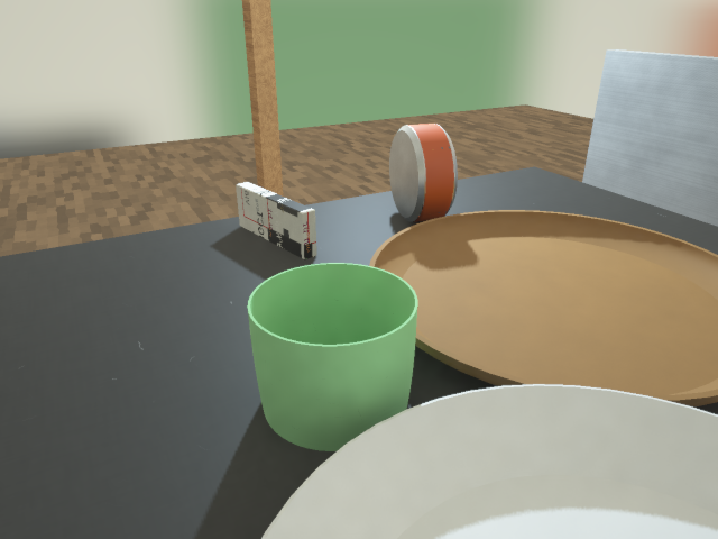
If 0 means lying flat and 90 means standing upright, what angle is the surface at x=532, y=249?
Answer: About 0 deg.
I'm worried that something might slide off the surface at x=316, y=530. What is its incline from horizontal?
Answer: About 40 deg.
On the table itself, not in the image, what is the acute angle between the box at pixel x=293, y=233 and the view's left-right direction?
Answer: About 48 deg.
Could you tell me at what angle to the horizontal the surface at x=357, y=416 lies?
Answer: About 87 deg.
